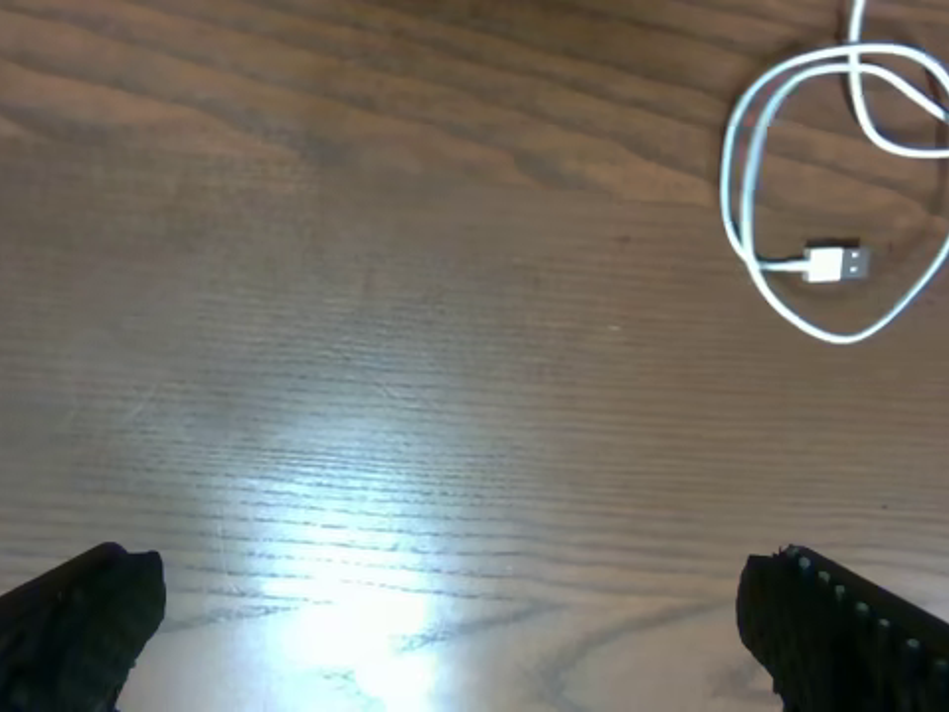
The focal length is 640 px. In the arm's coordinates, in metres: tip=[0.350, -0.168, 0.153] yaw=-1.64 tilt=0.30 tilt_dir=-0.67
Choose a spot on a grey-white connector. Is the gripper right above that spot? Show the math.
Grey-white connector: pixel (835, 264)
Spot straight below the gripper: (381, 360)
Offset right in the image ≈ 0.186 m
Offset up in the image ≈ 0.038 m
Image right, in the arm's axes = (cos(yaw), sin(yaw)) = (cos(-1.64), sin(-1.64)) = (-0.069, -0.998)
Image up, in the arm's axes = (-sin(yaw), cos(yaw)) = (0.998, -0.069)
Move = offset right · image right + offset up · image up = 0.186 · (-0.069, -0.998) + 0.038 · (0.998, -0.069) = (0.025, -0.188) m
Goal = tip + move = (0.350, -0.168) + (0.025, -0.188) = (0.375, -0.356) m
Length of the move = √(0.025² + (-0.188)²) = 0.190 m
Lined up (within 0.02 m)? 0.190 ≥ 0.02, so no
